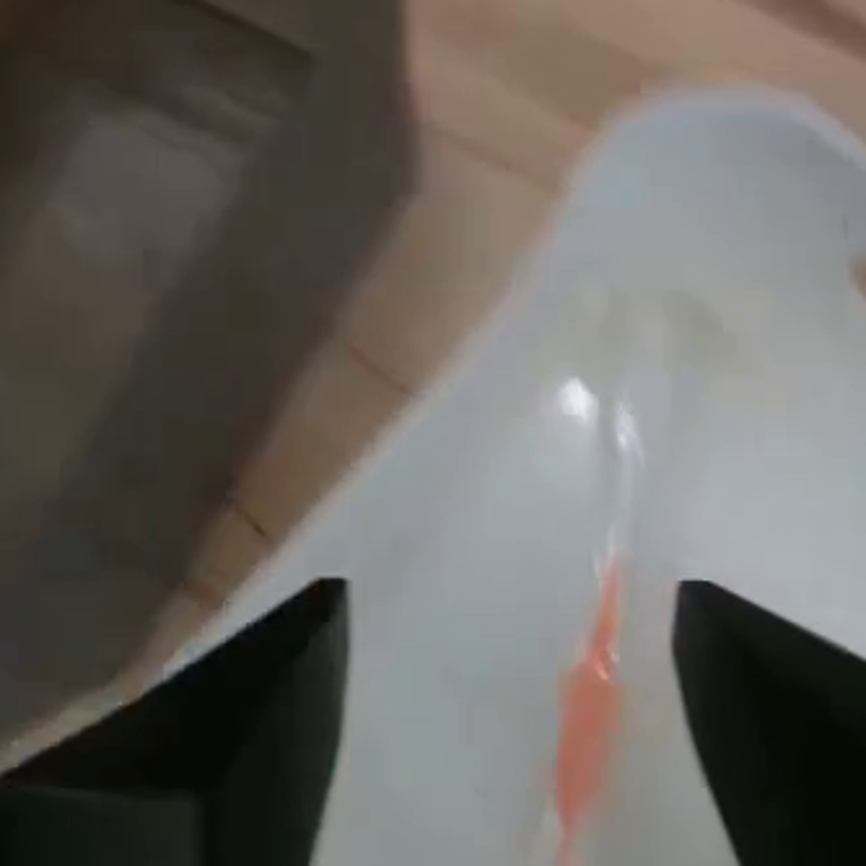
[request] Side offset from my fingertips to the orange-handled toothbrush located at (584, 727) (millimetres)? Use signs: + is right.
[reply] 23
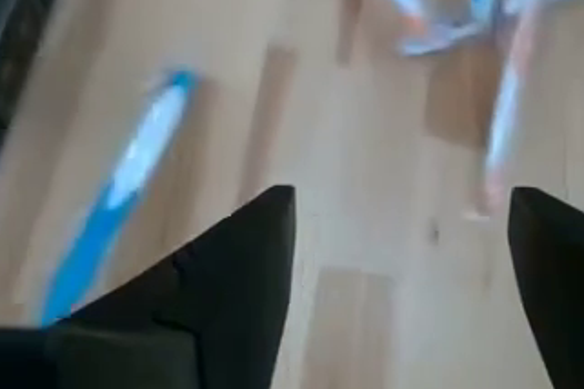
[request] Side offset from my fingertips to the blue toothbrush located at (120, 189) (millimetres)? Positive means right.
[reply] -104
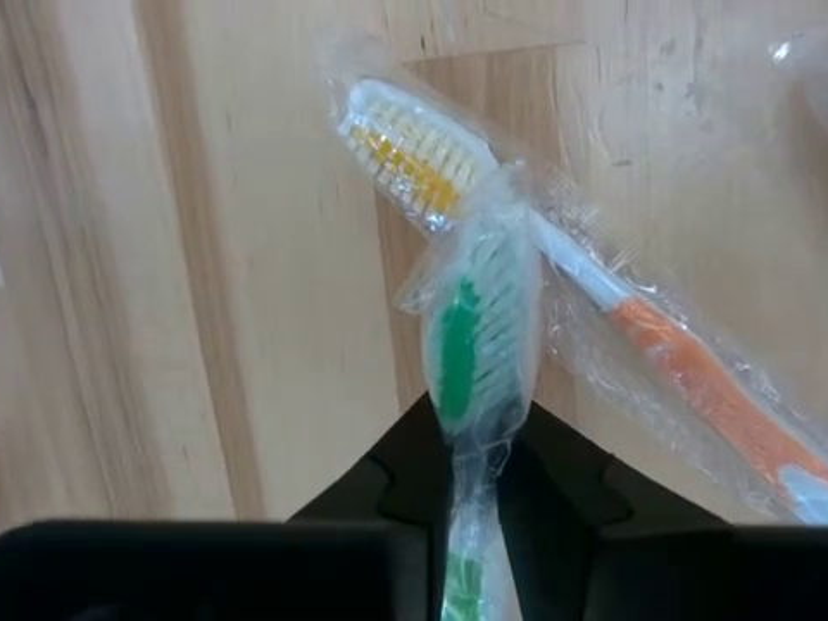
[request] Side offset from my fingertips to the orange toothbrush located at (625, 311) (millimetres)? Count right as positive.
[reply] 32
